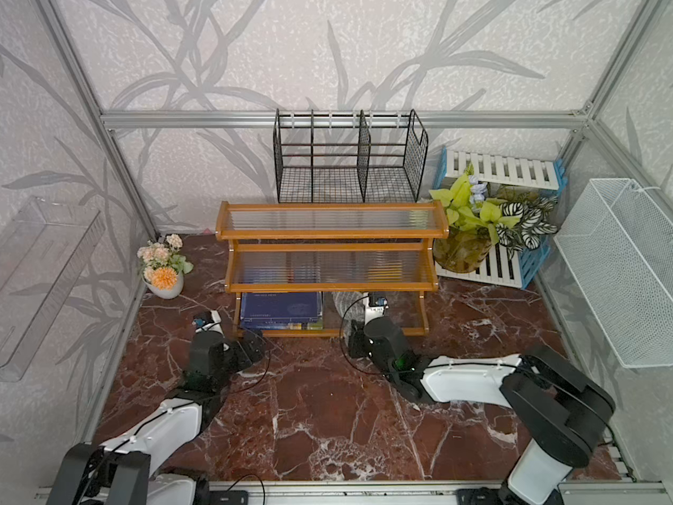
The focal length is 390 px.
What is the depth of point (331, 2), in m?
0.794
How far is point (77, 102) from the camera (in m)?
0.901
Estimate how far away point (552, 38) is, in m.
0.847
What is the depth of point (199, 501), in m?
0.662
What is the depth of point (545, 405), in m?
0.473
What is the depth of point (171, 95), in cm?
93.4
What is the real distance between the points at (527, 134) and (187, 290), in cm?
100.1
